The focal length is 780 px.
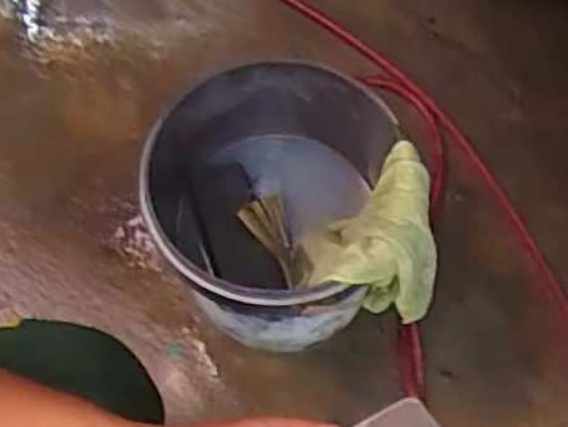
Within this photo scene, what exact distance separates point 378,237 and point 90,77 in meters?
0.537

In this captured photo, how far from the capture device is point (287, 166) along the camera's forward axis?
2.684ft

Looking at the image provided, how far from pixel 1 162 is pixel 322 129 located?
1.400ft

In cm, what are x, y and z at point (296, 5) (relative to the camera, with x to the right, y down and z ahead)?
(1.7, -27.7, 103.9)

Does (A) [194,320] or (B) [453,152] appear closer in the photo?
(A) [194,320]

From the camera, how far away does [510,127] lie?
3.328 feet

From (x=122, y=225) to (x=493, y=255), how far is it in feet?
1.388

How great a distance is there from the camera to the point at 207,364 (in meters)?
0.836

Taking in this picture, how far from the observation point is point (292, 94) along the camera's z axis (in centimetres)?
72.8

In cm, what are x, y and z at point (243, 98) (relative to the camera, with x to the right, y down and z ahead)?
(-3.8, -10.9, 73.7)

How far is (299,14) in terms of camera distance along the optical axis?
1.039m

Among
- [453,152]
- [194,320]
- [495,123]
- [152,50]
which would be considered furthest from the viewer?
[152,50]

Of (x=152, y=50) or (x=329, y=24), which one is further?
(x=152, y=50)

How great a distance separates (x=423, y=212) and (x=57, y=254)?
451 mm

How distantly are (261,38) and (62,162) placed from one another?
324 millimetres

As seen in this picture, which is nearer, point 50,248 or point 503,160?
point 50,248

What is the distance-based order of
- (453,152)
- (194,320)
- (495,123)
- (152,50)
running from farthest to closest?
(152,50) → (495,123) → (453,152) → (194,320)

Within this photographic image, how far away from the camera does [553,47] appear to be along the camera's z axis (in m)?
0.973

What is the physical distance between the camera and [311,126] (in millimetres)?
760

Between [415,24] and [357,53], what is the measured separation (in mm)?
96

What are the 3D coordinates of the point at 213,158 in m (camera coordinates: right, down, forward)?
(-0.072, -0.056, 0.791)

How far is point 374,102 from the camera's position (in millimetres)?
699

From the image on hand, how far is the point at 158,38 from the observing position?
1.123 meters
